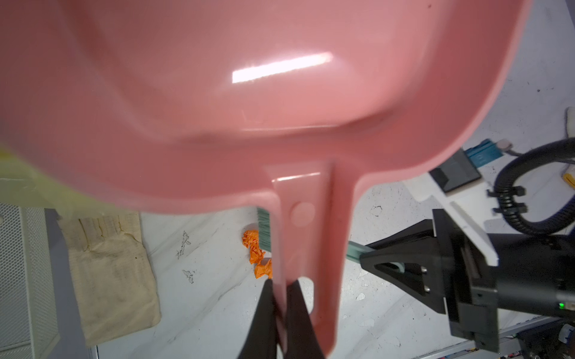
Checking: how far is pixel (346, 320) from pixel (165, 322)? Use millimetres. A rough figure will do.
331
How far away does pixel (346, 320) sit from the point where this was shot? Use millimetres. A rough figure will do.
380
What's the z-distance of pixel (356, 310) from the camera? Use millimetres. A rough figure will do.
382
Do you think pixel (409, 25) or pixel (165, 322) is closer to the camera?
pixel (409, 25)
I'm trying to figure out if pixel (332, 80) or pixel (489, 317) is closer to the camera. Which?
pixel (332, 80)
